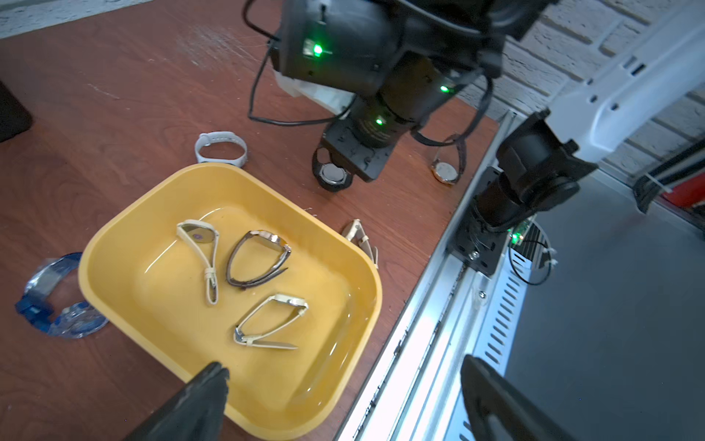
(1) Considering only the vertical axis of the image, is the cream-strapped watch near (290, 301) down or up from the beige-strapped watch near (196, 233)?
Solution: down
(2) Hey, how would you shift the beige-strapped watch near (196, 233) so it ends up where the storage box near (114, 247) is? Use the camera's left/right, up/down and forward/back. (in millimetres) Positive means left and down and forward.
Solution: [37, 10, -61]
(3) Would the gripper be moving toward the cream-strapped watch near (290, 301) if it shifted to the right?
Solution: nope
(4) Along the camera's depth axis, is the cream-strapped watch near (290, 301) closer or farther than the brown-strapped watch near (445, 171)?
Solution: closer
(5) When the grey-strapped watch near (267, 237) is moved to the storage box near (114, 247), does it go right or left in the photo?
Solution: left
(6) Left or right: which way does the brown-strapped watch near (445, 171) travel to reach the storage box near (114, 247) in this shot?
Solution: left
